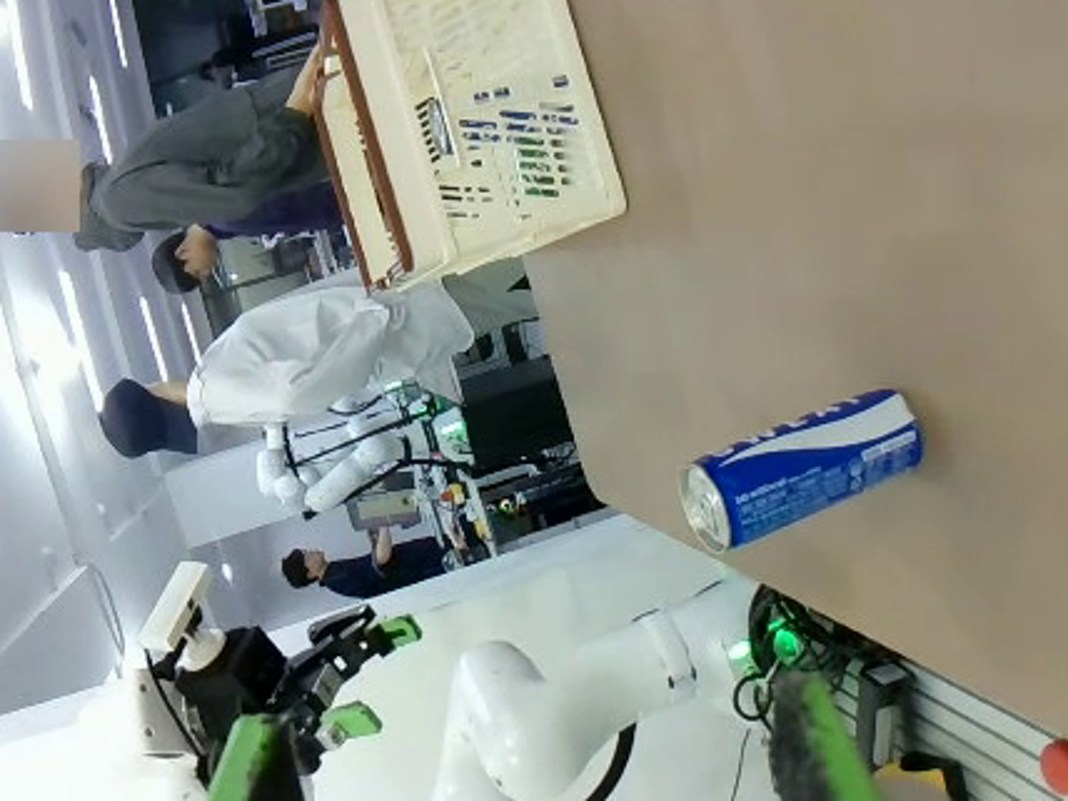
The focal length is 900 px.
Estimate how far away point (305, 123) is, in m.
1.78
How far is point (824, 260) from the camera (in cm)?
51.4
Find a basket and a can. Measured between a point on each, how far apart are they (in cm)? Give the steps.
Basket: at (475, 116), depth ≈ 71.3 cm
Can: at (802, 470), depth ≈ 46.0 cm
Offset in the image plane ≈ 35.6 cm
Depth offset = 71.3 - 46.0 = 25.3 cm
Total distance = √(offset in the image plane² + depth offset²) = √(35.6² + 25.3²) = 43.7 cm
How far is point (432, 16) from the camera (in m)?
0.69
